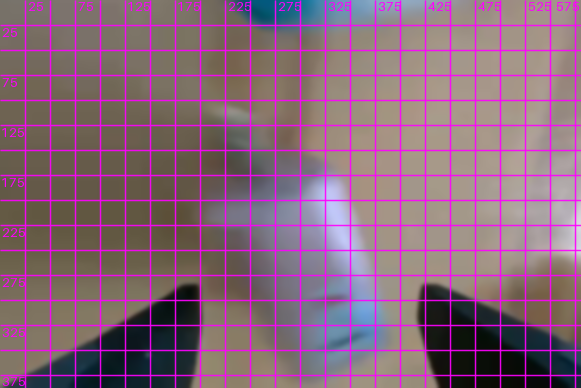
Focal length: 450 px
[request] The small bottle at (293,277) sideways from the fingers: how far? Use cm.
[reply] 0.6 centimeters to the left
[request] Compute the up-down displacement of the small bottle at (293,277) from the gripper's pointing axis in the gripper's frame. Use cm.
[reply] 1.9 centimeters up
